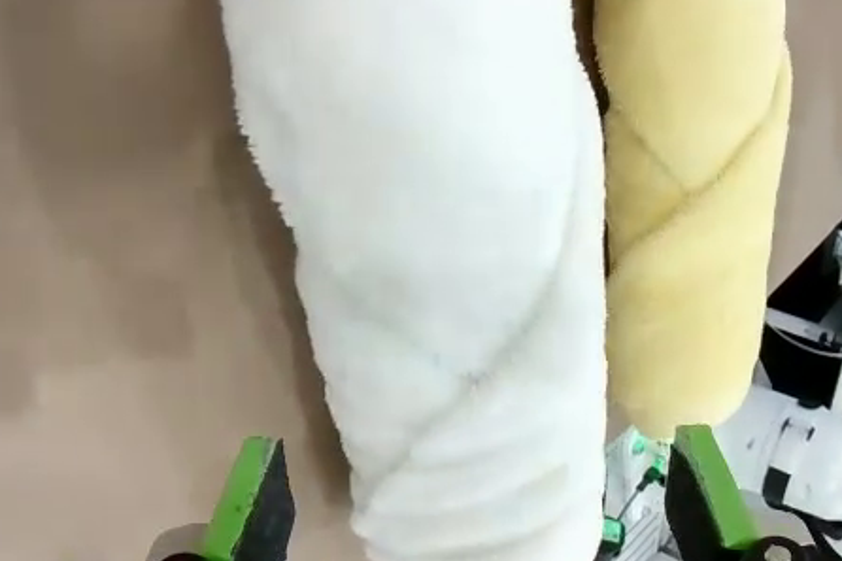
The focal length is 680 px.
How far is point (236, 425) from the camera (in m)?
0.192
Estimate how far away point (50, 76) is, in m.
0.131
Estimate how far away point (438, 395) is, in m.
0.159
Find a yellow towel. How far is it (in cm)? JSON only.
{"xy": [690, 6], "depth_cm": 22.0}
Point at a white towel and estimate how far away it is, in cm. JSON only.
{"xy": [418, 104], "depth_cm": 12.8}
